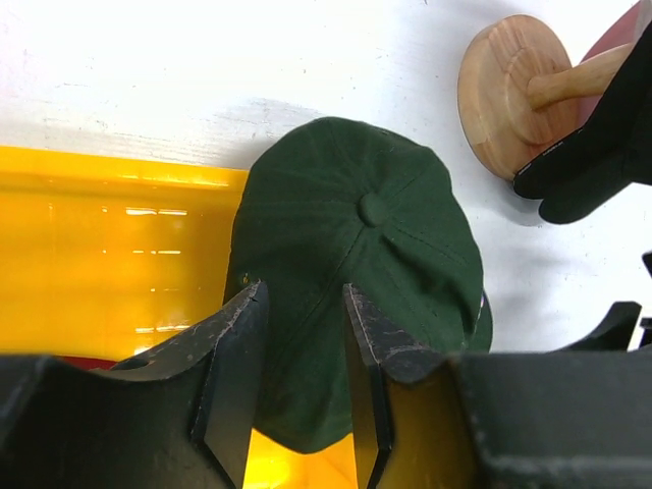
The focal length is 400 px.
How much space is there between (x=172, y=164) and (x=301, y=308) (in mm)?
103

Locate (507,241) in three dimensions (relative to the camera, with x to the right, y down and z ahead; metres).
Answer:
(0.194, -0.007, 0.408)

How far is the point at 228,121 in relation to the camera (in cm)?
27.1

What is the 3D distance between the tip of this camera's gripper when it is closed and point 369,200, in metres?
0.053

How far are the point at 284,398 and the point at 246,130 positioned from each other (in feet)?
0.608

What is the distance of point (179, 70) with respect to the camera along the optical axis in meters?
0.255

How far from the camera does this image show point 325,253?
170 mm

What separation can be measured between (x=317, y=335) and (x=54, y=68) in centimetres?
21.1

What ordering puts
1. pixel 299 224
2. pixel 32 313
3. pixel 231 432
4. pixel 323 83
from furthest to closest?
pixel 323 83, pixel 32 313, pixel 299 224, pixel 231 432

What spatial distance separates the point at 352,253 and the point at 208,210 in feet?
0.428

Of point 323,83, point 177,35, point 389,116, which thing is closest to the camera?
point 177,35

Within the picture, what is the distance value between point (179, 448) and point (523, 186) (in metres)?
0.379

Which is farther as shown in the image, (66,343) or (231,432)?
(66,343)

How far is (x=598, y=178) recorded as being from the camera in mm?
301

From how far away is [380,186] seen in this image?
0.184 m

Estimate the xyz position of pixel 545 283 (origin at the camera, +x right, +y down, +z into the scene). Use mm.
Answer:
(252, 39, 440)

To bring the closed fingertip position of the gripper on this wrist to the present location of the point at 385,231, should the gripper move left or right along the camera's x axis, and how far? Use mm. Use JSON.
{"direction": "right", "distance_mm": 35}

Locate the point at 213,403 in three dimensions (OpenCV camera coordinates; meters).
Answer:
(-0.021, 0.031, 0.081)

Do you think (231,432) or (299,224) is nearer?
(231,432)

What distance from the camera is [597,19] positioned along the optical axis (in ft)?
1.529

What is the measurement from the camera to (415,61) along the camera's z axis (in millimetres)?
342

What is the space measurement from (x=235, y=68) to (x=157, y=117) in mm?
64

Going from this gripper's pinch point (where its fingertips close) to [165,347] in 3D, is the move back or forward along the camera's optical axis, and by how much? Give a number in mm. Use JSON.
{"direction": "back", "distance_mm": 64}

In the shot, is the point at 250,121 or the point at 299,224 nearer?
the point at 299,224

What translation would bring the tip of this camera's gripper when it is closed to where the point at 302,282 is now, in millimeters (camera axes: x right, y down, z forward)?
(-2, -2, 22)

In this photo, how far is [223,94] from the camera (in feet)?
0.882

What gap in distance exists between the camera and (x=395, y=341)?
9.0 cm
